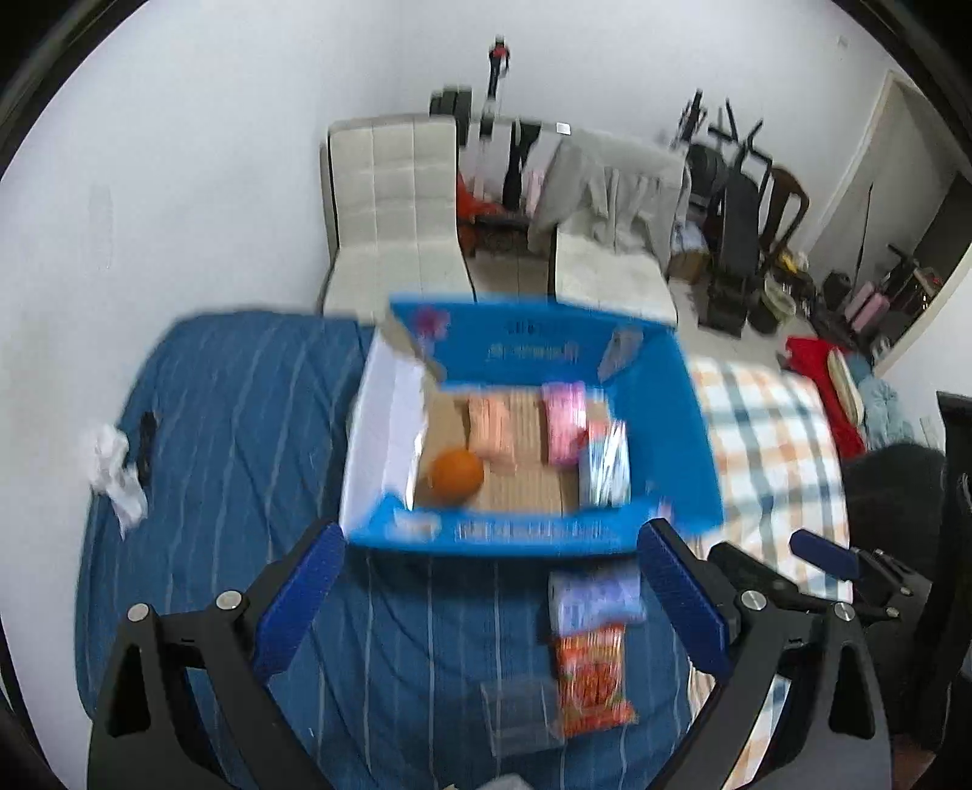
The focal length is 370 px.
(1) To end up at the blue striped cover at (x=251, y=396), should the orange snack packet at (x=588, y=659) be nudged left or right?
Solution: Left
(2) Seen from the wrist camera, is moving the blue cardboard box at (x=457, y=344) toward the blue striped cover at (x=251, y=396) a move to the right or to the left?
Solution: Left
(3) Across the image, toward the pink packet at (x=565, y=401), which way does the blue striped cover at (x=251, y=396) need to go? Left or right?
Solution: Right
